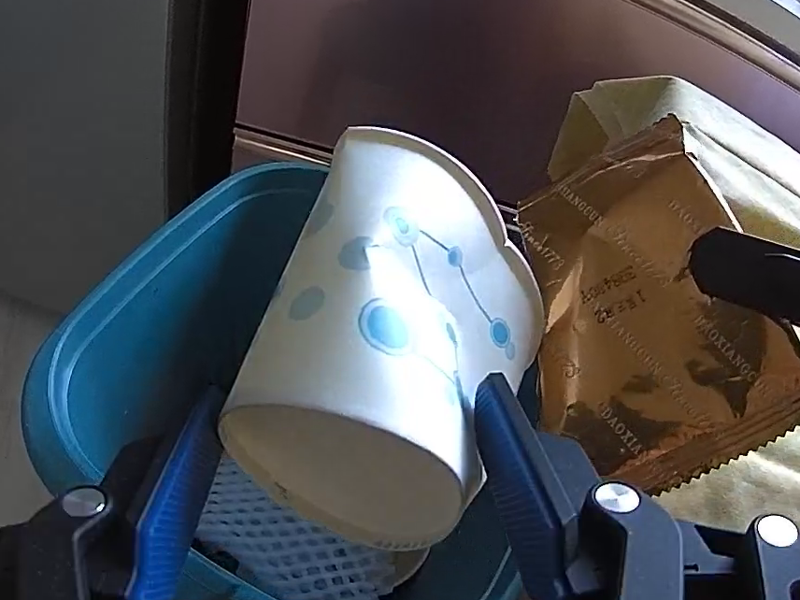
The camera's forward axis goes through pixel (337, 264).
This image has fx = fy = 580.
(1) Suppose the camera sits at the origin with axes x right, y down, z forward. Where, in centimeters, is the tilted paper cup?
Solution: 0.7, 1.6, 10.3
